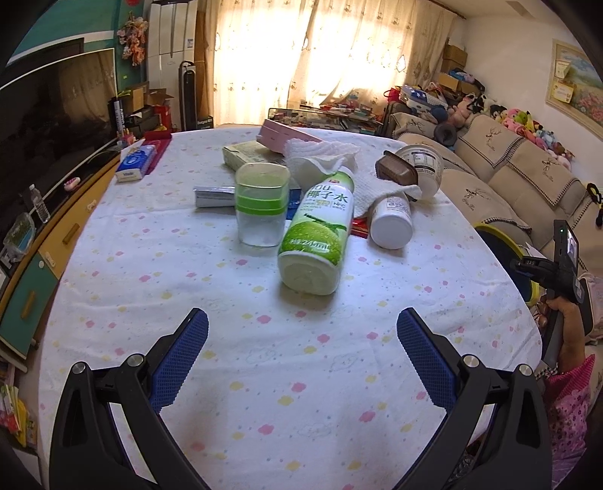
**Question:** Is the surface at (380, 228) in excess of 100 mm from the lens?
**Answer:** Yep.

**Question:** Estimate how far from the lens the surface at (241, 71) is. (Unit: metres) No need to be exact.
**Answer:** 2.06 m.

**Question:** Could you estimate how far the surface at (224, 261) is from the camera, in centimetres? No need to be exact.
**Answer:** 21 cm.

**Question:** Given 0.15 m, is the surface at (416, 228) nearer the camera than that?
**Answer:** Nope.

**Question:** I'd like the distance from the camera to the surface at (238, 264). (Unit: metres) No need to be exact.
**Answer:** 0.21 m.

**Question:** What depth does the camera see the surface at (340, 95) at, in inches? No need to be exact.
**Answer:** 91 in.

